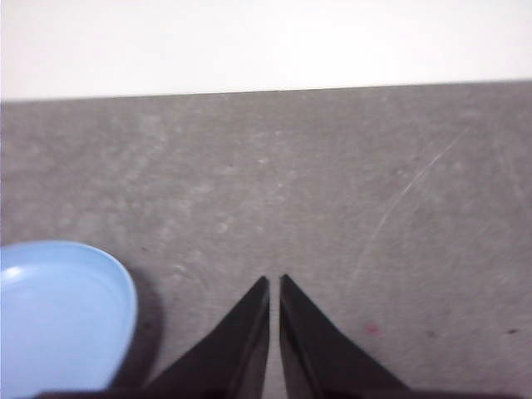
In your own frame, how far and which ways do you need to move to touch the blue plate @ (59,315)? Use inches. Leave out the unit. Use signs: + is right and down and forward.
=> [-6.3, +4.4, +5.0]
